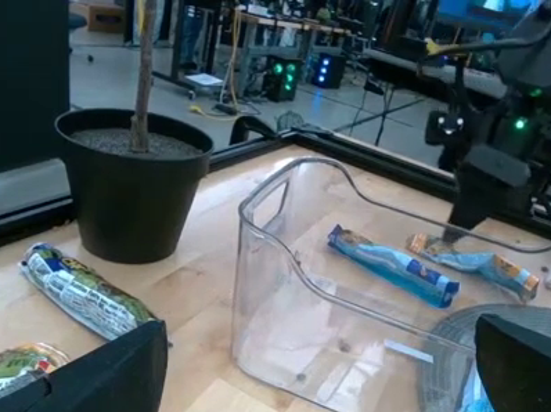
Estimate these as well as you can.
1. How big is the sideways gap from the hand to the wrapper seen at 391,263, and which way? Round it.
Estimate: 10 cm to the right.
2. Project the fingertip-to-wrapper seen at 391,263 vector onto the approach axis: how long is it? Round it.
Roughly 31 cm ahead of the tips.
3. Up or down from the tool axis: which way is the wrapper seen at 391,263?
Shift down.
